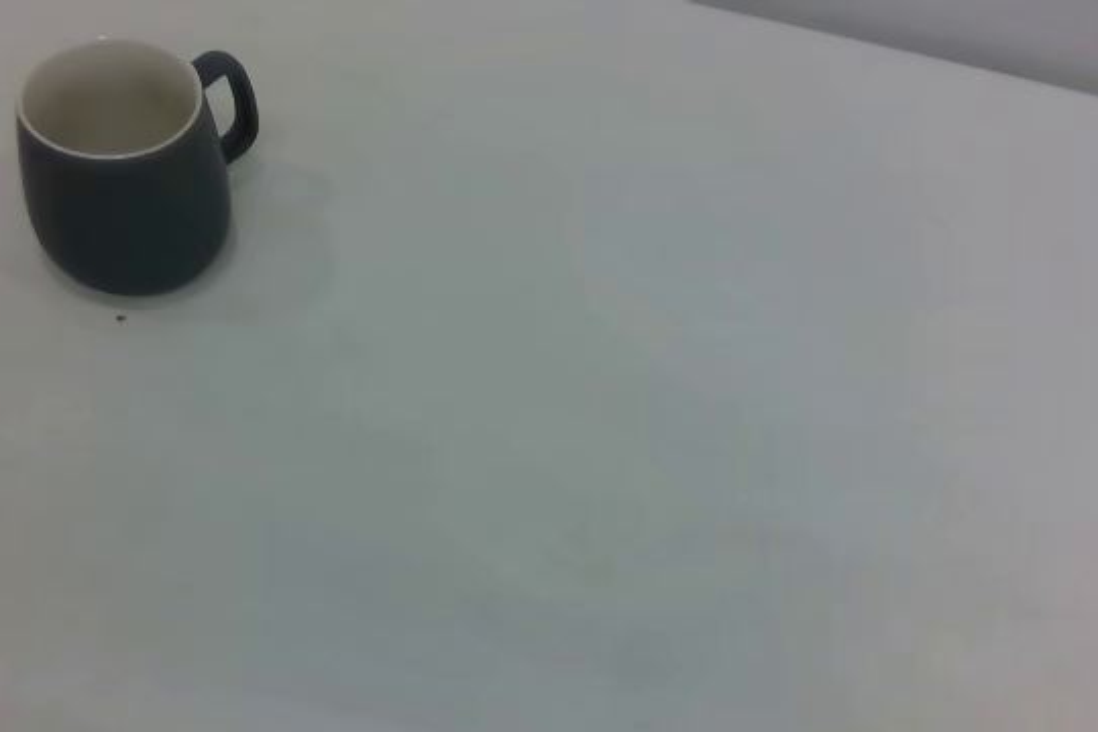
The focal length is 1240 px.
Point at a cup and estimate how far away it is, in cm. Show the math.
Position in the image: (125, 153)
Edge pixels: (116, 292), (146, 43)
Size in pixels = sqrt((146 - 116)^2 + (292 - 43)^2) = 251 px
True size ≈ 11.3 cm
Depth = focal length * true size / size in pixels = 1240 * 11.3 / 251 = 55.8 cm
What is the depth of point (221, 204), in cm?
59.6
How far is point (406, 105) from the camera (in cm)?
67.9
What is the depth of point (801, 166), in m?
0.668
